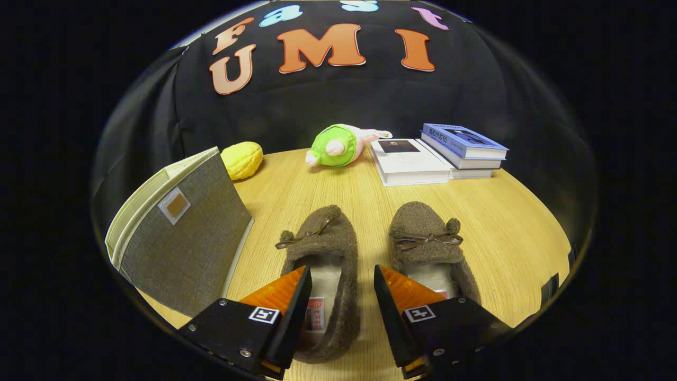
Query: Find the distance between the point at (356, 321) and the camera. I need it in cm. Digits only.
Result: 13
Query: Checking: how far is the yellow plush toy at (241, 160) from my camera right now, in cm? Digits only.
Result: 47
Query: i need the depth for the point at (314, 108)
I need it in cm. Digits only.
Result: 67
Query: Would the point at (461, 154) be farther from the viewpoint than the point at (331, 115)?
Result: no
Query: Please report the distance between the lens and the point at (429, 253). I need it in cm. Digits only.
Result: 12
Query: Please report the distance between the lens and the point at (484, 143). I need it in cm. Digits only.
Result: 31
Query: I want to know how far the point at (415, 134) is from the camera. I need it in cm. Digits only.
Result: 70
